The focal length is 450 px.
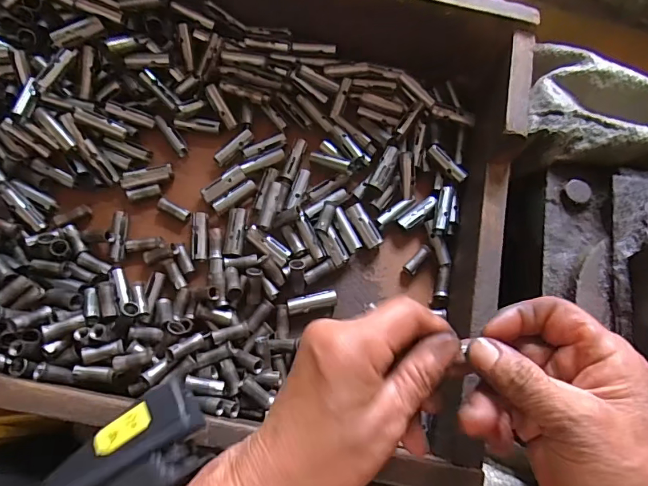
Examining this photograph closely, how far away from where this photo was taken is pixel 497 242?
1.022 ft

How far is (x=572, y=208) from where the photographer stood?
0.34m

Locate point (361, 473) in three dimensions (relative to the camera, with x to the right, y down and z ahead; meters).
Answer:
(0.017, 0.103, 0.203)

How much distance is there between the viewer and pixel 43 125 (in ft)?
1.11

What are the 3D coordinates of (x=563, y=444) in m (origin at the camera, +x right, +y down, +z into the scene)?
(0.106, 0.089, 0.201)

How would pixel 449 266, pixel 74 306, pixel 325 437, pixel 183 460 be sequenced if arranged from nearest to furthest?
pixel 325 437, pixel 183 460, pixel 74 306, pixel 449 266

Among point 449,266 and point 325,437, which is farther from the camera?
point 449,266

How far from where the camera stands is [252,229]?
0.34 m

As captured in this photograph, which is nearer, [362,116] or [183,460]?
[183,460]

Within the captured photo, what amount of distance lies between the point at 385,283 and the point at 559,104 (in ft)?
0.64

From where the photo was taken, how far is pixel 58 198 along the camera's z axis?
0.35 metres

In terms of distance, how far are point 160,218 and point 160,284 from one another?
56 millimetres

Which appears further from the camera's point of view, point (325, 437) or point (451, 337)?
point (451, 337)

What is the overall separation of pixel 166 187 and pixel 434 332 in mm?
241

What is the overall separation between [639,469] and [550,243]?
179 mm

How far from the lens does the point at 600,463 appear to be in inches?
7.54

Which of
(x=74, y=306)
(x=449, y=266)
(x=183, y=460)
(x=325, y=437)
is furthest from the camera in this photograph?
(x=449, y=266)

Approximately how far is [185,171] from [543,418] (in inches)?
11.84

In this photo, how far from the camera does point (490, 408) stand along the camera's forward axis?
22.4cm

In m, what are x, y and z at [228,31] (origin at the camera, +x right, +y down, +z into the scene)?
(-0.080, -0.176, 0.379)

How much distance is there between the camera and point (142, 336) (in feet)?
1.02

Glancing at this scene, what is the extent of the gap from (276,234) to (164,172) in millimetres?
100

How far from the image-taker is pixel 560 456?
204 millimetres
